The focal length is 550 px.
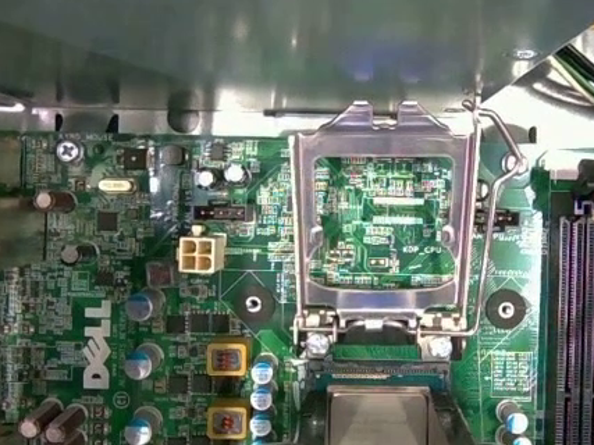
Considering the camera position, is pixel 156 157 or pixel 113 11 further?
pixel 156 157

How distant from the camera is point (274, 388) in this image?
0.536ft

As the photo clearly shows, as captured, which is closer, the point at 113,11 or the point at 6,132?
the point at 113,11

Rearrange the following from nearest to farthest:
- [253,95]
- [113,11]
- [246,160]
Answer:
[113,11] → [253,95] → [246,160]

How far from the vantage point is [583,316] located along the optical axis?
0.505 feet

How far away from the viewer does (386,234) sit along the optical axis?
162mm

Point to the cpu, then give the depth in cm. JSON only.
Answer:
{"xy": [379, 440], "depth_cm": 15.8}

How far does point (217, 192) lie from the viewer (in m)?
0.17

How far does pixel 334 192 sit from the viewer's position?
0.535ft

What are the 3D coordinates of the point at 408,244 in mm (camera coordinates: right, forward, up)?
(33, 162, -6)

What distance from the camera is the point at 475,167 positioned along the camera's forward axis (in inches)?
5.39

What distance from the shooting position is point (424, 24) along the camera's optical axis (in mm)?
82

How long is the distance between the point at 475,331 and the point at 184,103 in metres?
0.11

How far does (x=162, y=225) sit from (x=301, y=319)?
0.05 m

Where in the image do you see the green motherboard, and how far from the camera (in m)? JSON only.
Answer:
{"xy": [116, 277], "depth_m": 0.169}

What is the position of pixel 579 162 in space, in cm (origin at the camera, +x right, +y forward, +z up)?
(7.6, 14.1, 1.6)

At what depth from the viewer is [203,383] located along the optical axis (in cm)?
16.7

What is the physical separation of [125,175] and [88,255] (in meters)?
0.03

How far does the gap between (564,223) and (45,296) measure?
155 millimetres
